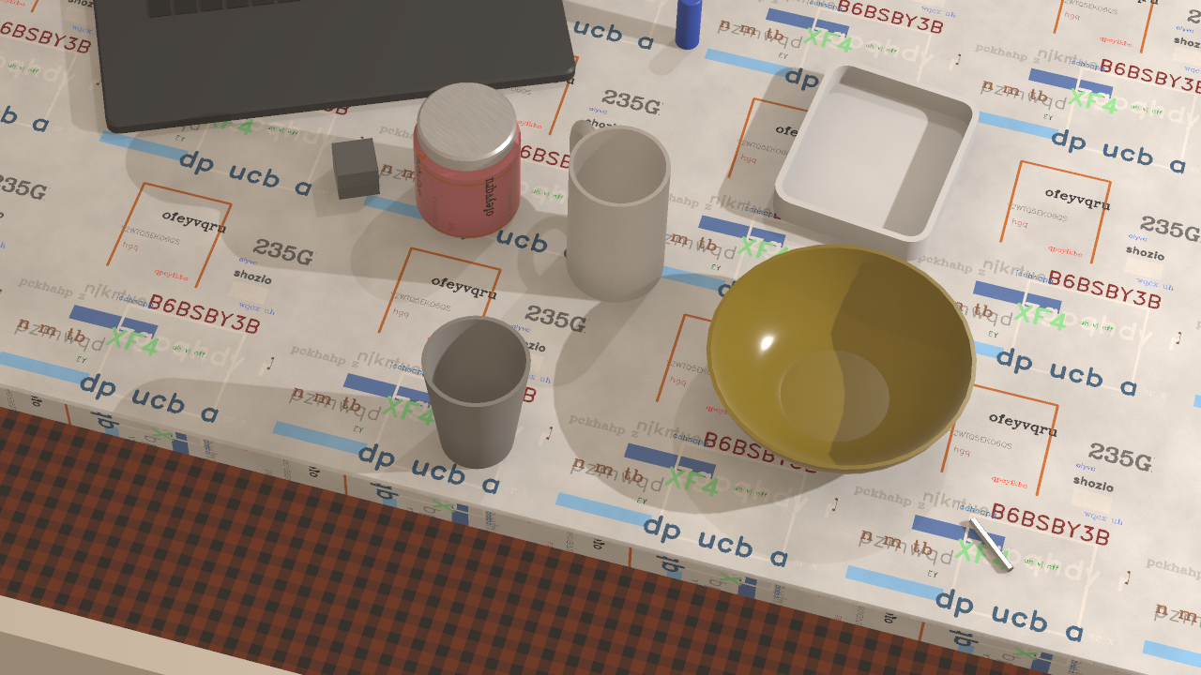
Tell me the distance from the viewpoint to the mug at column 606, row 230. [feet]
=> 7.0 feet
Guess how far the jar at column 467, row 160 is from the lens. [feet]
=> 7.1 feet
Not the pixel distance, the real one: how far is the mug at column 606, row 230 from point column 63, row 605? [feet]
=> 2.9 feet
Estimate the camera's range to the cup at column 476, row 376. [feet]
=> 7.0 feet
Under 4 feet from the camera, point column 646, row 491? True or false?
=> False
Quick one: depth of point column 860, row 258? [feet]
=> 7.1 feet
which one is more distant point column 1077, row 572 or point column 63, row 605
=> Point column 63, row 605
